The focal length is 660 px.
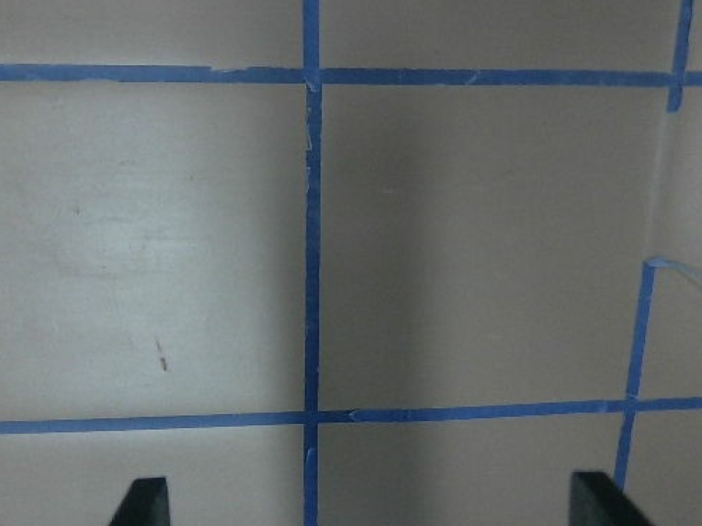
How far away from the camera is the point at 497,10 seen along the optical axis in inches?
16.41

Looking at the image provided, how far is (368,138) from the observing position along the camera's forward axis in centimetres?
42.7

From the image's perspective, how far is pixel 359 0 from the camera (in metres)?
0.403

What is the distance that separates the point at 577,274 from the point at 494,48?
0.168m

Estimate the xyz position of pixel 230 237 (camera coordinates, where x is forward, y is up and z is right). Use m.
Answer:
(0.431, 0.017, -0.080)

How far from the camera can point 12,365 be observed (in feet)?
1.421

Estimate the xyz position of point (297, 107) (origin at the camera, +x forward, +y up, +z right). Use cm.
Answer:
(41.5, 9.9, -3.4)

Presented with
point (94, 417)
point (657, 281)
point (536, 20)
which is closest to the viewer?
point (536, 20)

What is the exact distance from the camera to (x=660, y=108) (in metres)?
0.449

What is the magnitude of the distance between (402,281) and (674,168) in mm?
202

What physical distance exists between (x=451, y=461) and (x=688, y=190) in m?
0.256

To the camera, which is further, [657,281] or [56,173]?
[657,281]

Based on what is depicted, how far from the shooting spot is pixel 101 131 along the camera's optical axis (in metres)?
0.402

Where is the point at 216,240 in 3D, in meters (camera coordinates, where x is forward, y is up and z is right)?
(0.430, 0.015, -0.089)

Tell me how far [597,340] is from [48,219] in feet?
1.279

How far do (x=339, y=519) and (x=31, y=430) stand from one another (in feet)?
0.763

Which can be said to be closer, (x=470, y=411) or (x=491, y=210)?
(x=491, y=210)

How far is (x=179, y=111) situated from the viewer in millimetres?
405

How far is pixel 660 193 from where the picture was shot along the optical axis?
46.6cm

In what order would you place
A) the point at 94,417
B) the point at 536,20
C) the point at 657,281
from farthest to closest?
the point at 657,281
the point at 94,417
the point at 536,20

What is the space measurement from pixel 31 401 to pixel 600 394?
409 mm

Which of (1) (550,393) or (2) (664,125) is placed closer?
(2) (664,125)

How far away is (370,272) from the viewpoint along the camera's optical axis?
0.451 metres
